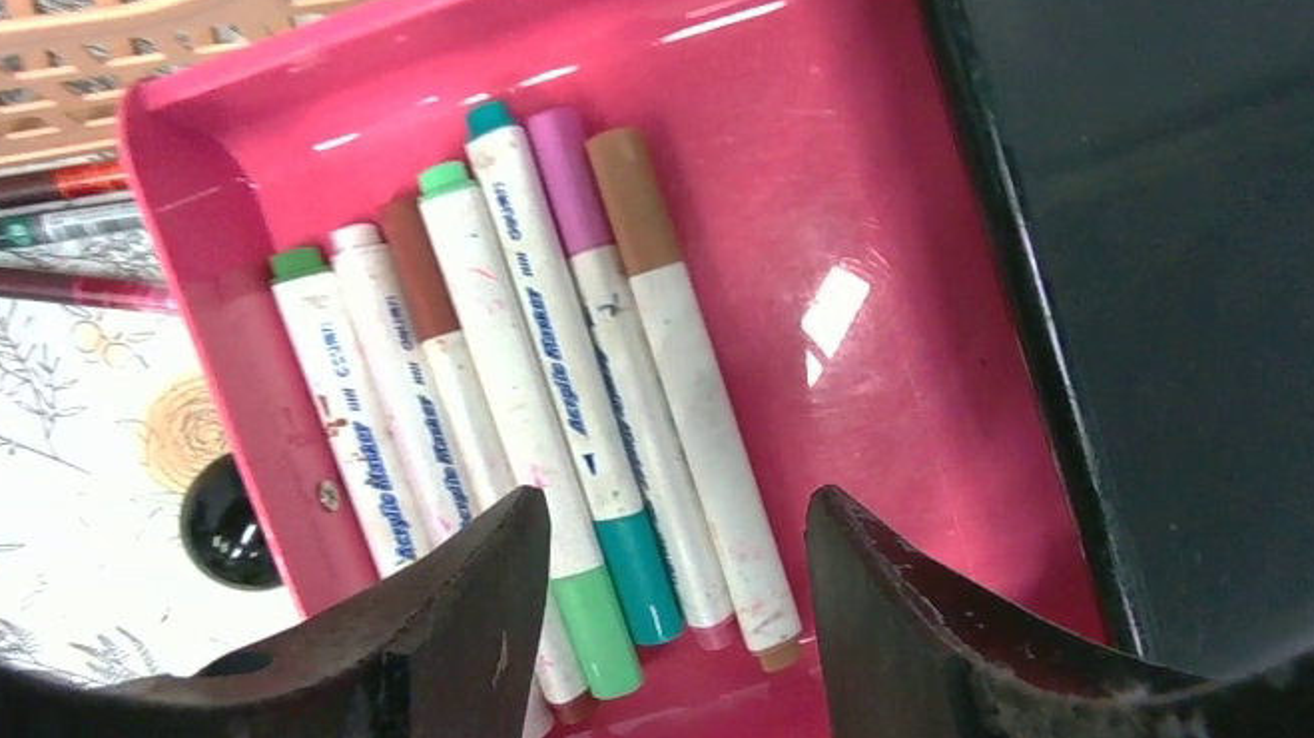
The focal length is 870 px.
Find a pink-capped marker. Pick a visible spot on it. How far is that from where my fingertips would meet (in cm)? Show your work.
Where the fingertips would meet: at (675, 505), depth ≈ 14.9 cm
Pink-capped marker: at (557, 128), depth ≈ 17.8 cm
Ahead = object depth - fingertip depth = 17.8 - 14.9 = 2.9 cm
Right of the fingertips ≈ -2.5 cm
Down from the fingertips ≈ -7.4 cm
Distance = √(ahead² + right² + down²) = √(2.9² + (-2.5)² + (-7.4)²) = 8.3 cm
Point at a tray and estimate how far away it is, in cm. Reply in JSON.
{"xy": [722, 30], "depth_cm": 18.2}
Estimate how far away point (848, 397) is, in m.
0.194
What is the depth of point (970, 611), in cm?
8.8
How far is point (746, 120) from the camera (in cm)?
18.5
